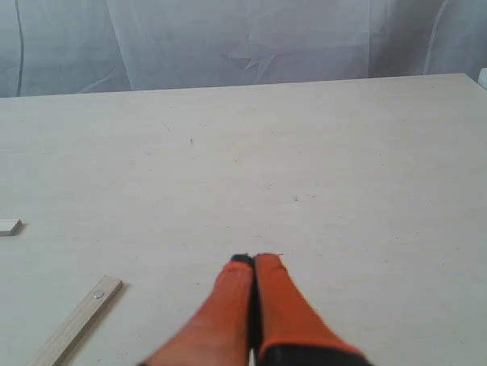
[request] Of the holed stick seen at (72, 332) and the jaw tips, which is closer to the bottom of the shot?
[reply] The holed stick seen at (72, 332) is nearer the bottom of the shot than the jaw tips.
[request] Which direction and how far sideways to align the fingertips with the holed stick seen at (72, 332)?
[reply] The lateral move that lines the hand up with the holed stick seen at (72, 332) is 13.7 centimetres left.
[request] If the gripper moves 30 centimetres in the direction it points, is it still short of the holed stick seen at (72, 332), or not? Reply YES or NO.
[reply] NO
